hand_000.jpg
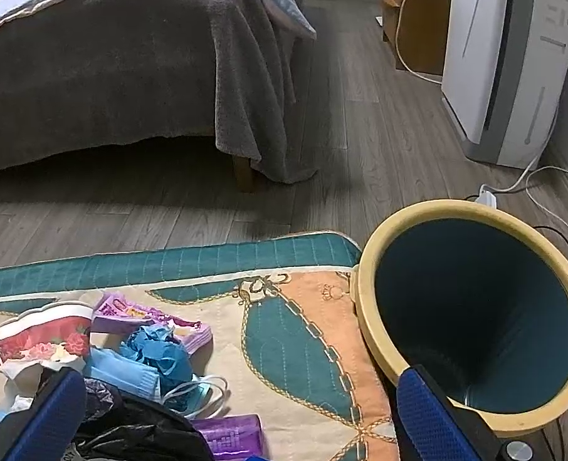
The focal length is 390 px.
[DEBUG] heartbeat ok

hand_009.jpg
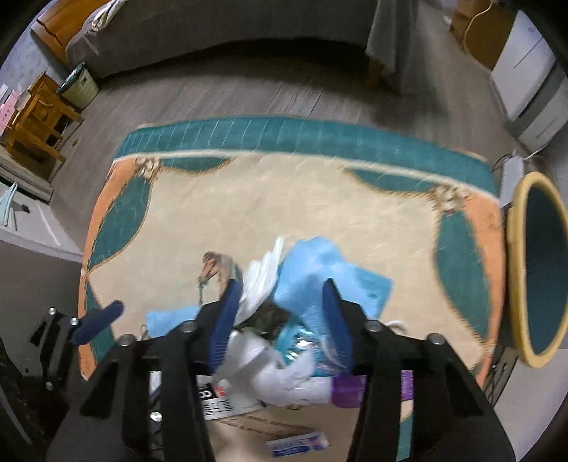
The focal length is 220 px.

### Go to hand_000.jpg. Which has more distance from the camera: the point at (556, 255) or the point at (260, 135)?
the point at (260, 135)

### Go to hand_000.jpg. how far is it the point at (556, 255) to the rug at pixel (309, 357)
29.8 centimeters

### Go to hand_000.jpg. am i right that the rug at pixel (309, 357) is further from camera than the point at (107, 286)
nope

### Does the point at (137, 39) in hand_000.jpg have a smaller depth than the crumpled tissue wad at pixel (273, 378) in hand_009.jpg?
nope

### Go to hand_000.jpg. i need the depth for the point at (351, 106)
116.5 centimeters

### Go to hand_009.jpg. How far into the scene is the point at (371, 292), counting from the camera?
15.5 centimeters

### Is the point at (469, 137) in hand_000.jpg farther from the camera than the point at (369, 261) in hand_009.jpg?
yep

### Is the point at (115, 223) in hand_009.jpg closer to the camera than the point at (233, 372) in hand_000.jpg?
yep

